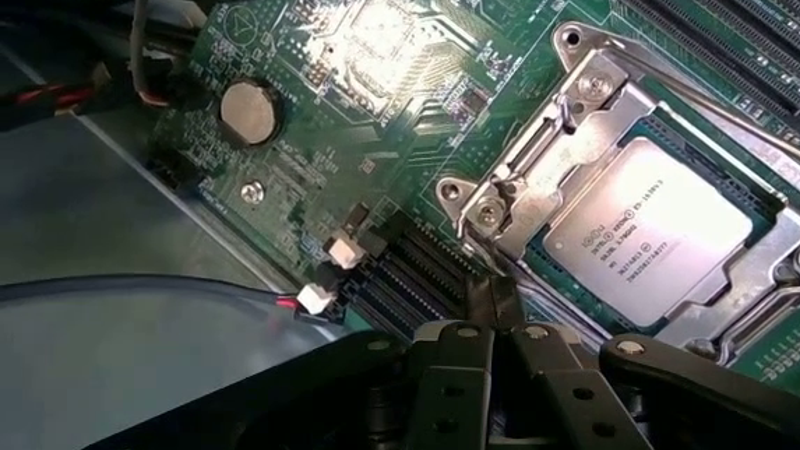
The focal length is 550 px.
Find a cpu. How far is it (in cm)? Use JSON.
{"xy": [649, 228], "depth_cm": 14.4}
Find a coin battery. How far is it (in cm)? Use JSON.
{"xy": [252, 112], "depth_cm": 17.5}
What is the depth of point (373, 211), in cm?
17.6
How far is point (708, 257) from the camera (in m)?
0.142
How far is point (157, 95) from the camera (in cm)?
16.4
